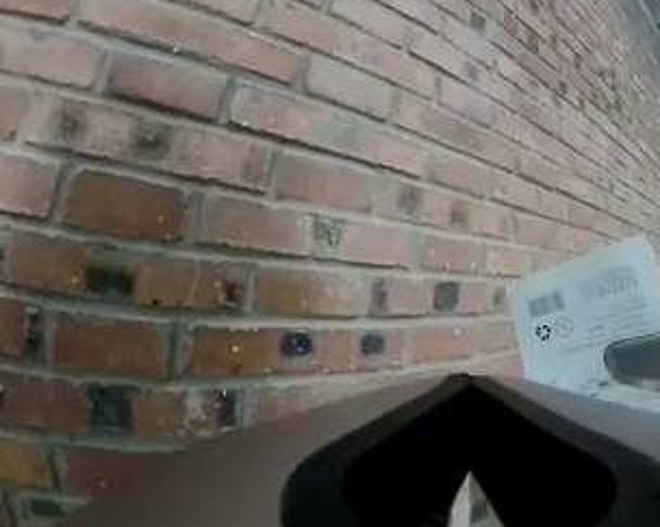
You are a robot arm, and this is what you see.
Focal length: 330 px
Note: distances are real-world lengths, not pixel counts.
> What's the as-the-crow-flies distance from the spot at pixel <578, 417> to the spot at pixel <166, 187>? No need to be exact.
337 mm
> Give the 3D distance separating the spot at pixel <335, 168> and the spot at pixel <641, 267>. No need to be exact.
312 mm
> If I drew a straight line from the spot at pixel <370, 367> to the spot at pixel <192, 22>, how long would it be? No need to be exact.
412 mm
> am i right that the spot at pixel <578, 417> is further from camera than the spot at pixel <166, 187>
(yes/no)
no
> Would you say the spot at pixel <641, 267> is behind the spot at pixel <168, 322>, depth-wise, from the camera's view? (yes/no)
no
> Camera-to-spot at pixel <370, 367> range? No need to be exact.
374 mm
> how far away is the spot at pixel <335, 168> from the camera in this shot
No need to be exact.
359 mm
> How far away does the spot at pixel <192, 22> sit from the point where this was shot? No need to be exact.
300 mm
